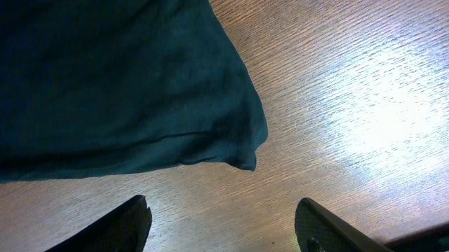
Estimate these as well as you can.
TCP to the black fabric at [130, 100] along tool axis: 9.8 centimeters
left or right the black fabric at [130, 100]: left
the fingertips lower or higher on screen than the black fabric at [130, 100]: lower
